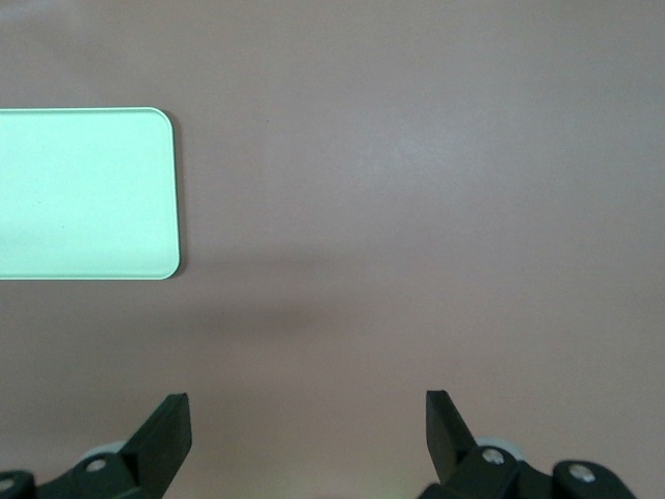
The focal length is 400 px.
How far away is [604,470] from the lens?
3.75 inches

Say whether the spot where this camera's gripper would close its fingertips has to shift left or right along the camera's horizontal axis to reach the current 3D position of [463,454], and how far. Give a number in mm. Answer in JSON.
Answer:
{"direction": "right", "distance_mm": 47}

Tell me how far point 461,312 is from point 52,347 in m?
0.685

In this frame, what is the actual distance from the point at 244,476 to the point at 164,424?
671 millimetres

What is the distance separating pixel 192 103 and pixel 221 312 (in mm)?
329

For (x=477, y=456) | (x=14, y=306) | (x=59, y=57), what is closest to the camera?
(x=477, y=456)

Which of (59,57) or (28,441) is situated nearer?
(59,57)

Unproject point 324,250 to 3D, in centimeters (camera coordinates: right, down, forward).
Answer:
(-1.6, -0.2, 63.4)

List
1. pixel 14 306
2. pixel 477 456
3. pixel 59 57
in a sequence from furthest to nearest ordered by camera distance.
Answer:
pixel 14 306, pixel 59 57, pixel 477 456

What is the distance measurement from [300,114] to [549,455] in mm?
690

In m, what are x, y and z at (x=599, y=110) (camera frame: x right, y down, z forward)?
(0.390, -0.208, 0.588)

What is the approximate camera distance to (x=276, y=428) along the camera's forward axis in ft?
2.234

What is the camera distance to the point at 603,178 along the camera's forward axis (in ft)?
1.974

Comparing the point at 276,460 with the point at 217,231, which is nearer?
the point at 217,231

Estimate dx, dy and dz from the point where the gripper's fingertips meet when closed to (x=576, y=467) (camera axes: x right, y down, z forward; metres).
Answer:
(0.069, -0.007, -0.067)

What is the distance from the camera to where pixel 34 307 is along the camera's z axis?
2.182ft

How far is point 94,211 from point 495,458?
69.1 cm

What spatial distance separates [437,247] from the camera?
626 millimetres

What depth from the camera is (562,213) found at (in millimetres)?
612

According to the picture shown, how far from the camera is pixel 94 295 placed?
659mm

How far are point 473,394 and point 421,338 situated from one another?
13.1 centimetres

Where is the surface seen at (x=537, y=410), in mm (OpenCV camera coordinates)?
(335, 263, 659)

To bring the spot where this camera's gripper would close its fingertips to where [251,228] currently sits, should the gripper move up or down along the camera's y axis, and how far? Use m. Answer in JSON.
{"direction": "up", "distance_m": 0.096}

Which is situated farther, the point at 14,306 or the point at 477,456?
the point at 14,306

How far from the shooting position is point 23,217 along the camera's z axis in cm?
63.7

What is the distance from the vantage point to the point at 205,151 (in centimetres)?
61.8

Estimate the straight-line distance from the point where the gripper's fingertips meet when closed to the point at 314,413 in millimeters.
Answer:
554
